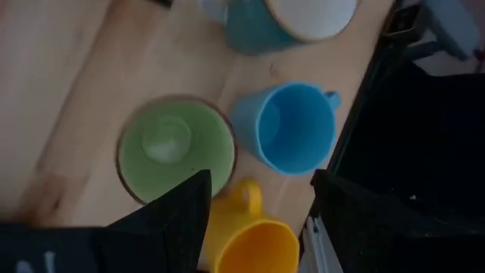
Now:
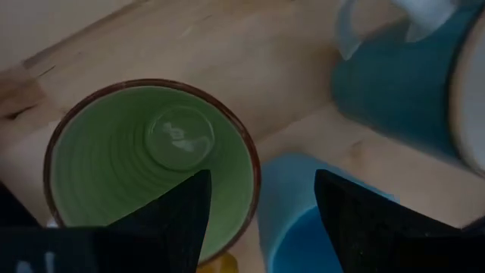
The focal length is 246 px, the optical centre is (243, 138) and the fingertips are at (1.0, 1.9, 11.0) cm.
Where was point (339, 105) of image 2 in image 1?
[243, 52]
